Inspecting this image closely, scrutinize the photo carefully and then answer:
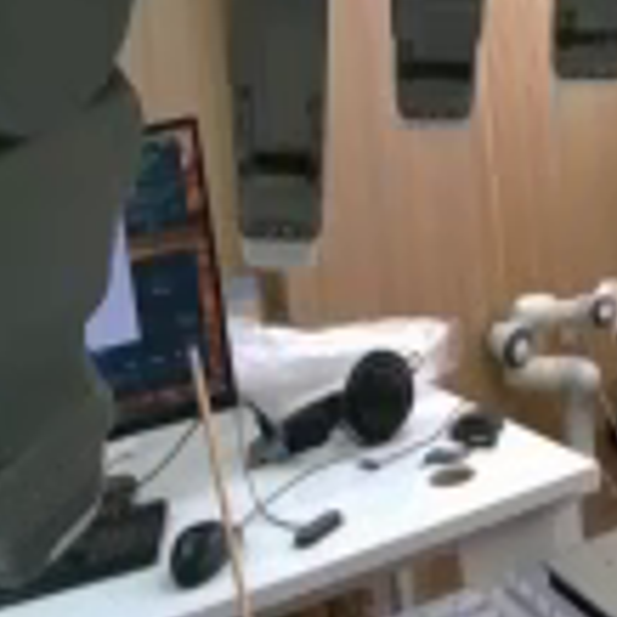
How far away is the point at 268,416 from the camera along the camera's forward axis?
123.9 centimetres

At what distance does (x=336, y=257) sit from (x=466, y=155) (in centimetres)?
59.0

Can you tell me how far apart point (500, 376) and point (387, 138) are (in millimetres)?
799

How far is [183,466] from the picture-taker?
123.8 centimetres

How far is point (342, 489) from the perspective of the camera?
100.7 cm

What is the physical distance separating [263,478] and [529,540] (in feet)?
1.292

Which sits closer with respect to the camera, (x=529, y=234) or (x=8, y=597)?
(x=8, y=597)

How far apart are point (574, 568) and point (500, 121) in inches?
99.81

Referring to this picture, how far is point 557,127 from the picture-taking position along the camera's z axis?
298.7cm

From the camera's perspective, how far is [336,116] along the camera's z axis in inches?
108.34

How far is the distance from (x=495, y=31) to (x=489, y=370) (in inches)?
38.22

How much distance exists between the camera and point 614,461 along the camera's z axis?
2.979 metres

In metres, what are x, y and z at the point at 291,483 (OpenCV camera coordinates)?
(-0.022, 0.181, 1.065)

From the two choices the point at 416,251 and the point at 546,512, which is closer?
the point at 546,512

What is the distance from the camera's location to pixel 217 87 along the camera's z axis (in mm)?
2820

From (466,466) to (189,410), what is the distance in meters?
0.401

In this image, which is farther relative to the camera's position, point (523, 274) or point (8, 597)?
point (523, 274)

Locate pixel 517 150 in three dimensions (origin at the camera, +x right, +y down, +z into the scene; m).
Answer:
(0.807, -0.460, 2.942)

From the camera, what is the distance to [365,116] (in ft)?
9.114

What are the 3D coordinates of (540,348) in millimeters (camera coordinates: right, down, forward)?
(873, 111, 2847)

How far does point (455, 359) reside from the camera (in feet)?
4.532
